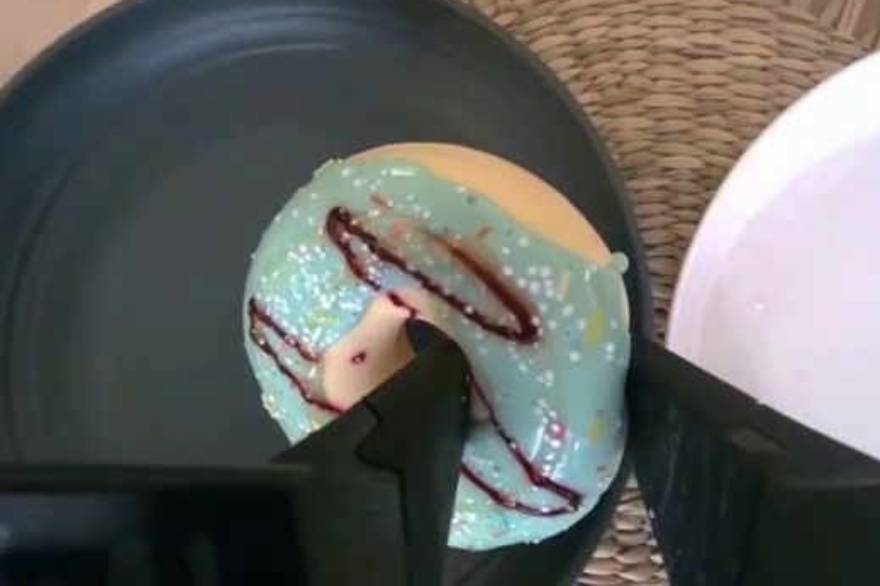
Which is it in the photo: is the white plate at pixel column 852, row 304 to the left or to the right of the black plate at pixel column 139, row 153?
right
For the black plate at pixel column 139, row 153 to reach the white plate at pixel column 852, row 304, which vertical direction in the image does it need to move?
down
